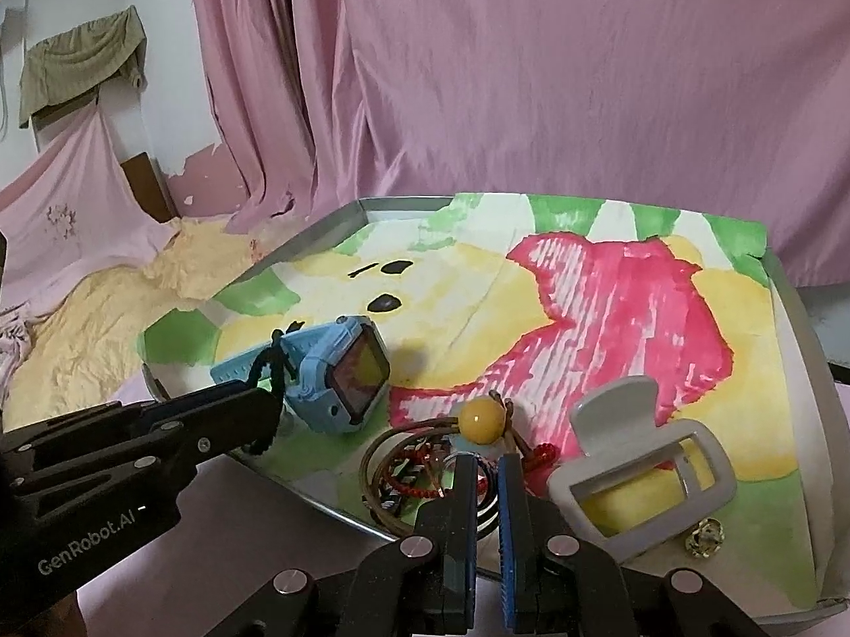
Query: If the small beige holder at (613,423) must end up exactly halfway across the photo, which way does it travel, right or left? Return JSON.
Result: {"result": "left"}
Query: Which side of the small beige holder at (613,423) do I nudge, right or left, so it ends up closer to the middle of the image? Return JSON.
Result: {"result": "right"}
